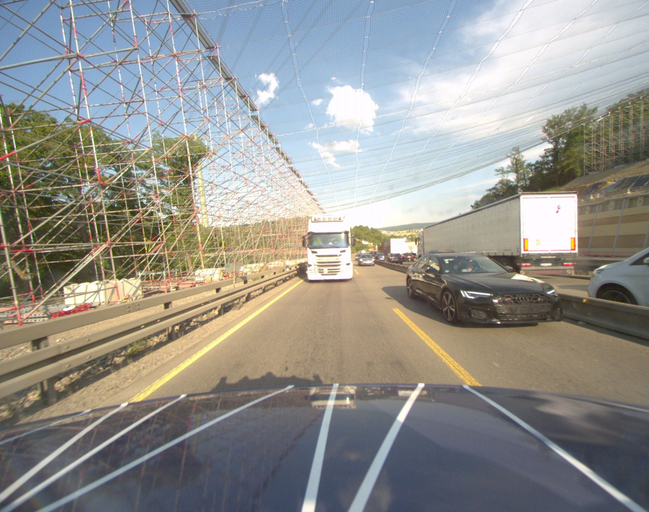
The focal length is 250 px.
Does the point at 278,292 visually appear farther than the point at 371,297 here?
Yes

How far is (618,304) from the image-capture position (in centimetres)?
473

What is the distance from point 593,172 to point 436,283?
111 metres

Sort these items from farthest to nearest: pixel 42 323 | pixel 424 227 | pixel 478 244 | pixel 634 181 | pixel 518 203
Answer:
pixel 634 181, pixel 424 227, pixel 478 244, pixel 518 203, pixel 42 323

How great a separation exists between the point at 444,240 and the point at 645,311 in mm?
16283

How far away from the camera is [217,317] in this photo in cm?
684

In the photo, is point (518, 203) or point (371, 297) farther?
point (518, 203)

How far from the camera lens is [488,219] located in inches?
545

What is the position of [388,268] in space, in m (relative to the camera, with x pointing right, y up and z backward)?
(6.30, -1.25, -24.13)

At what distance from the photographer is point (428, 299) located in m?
6.28

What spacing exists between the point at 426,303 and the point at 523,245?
8.06 meters

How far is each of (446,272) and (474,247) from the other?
30.7 feet

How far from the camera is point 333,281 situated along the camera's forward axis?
15032 mm

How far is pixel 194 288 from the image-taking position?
41.9 feet

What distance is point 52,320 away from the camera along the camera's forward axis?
24.4ft

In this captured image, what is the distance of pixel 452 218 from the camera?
729 inches

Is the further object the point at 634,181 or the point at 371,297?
the point at 634,181

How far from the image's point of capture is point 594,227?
169ft

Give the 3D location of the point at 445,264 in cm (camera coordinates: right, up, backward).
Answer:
(363, -24, -736)

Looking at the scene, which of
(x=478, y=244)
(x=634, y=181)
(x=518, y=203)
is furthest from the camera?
(x=634, y=181)

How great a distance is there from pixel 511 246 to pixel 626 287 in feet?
26.7

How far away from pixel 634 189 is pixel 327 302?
238 ft

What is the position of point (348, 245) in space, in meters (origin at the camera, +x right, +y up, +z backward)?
(1.44, 0.59, -14.42)
